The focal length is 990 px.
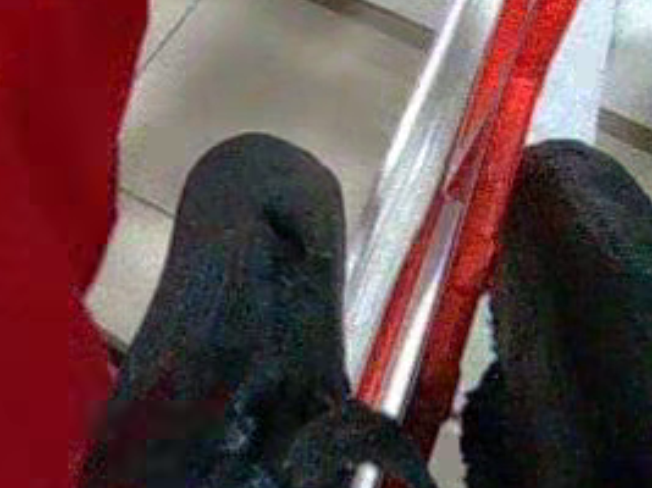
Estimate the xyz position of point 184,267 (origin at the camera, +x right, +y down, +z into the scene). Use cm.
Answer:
(-1.1, 0.2, 7.5)

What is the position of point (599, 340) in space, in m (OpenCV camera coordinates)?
(0.019, 0.007, 0.069)

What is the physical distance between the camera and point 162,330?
70 mm

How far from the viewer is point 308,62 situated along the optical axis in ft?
3.370

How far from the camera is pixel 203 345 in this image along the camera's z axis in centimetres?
6.7

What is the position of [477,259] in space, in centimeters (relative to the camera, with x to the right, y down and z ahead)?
(1.2, 0.1, 8.1)

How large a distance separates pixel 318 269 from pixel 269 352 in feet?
0.034

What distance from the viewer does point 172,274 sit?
0.076 metres

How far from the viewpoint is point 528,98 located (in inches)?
3.26

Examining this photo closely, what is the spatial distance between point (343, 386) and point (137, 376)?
0.045 feet

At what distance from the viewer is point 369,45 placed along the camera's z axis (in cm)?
103.3

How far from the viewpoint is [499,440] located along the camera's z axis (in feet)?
0.267

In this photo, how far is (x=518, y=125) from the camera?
8.2 cm

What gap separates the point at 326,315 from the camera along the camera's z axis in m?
0.072
